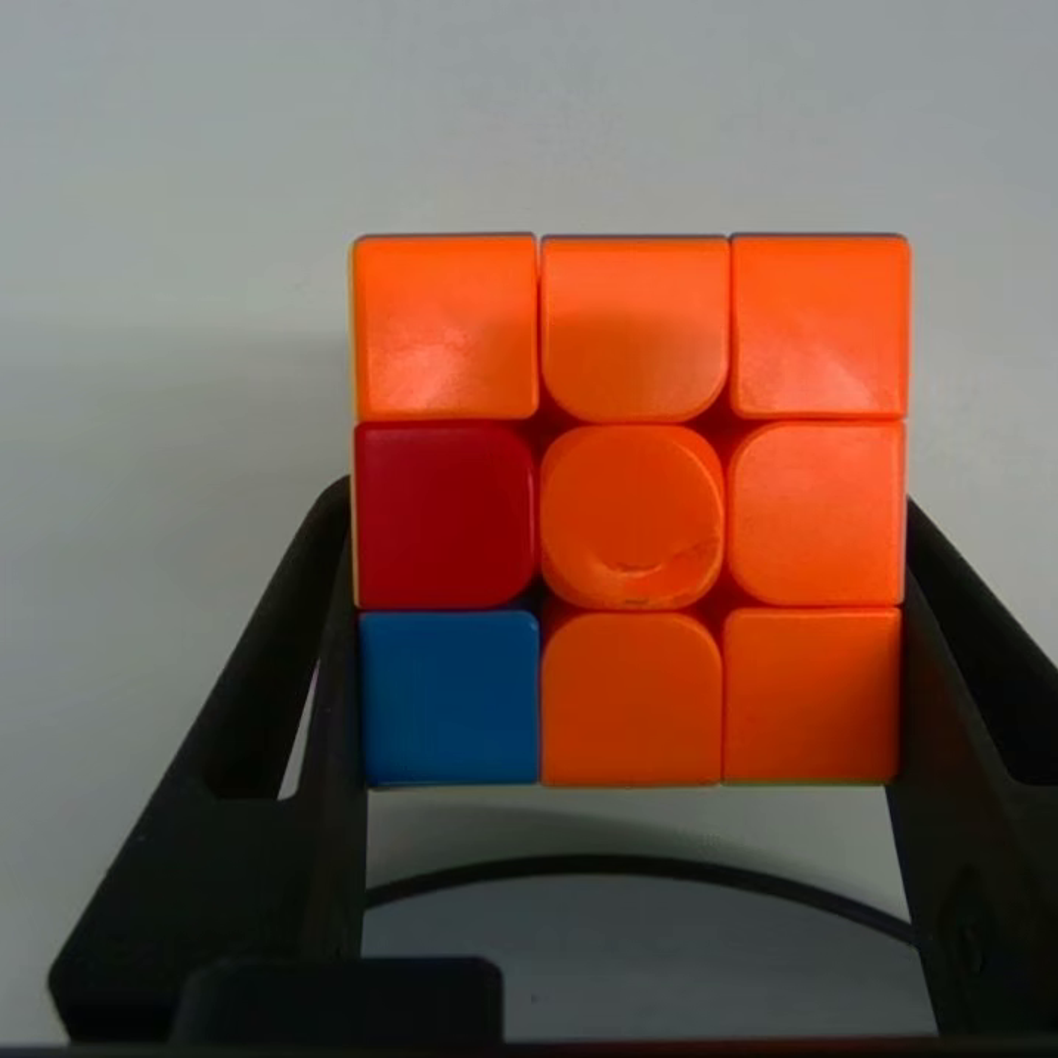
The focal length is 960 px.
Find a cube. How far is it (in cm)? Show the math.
Pixel: (629, 509)
Opposite edges: (539, 517), (725, 517)
Apparent size = 725 - 539 = 186 px
Real size: about 2.0 cm
Distance = focal length * real size / apparent size = 960 * 2.0 / 186 = 10.3 cm
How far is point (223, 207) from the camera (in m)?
0.174
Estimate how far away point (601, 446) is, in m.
0.101
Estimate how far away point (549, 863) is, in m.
0.156
